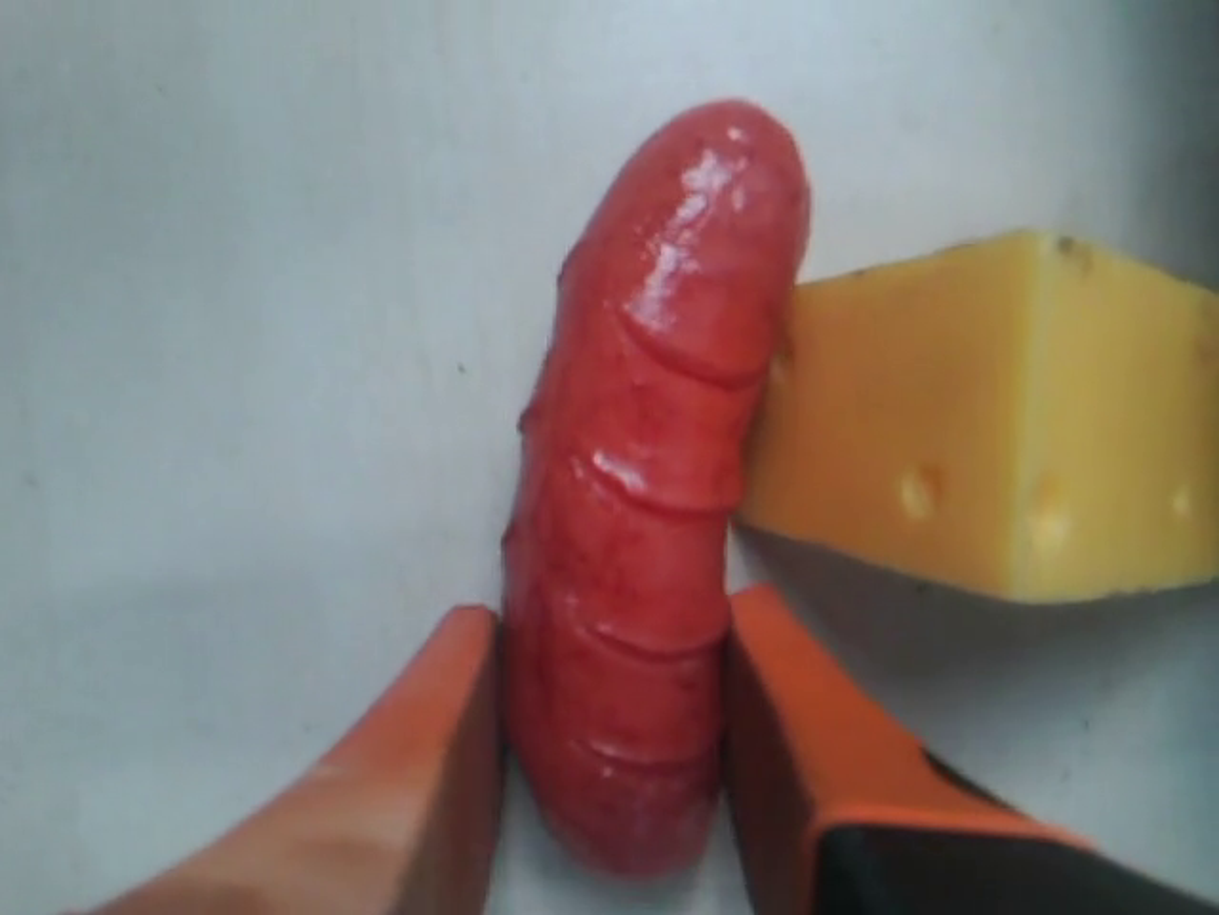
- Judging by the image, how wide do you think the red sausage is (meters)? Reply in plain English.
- Edge to edge, the red sausage spans 0.026 meters.
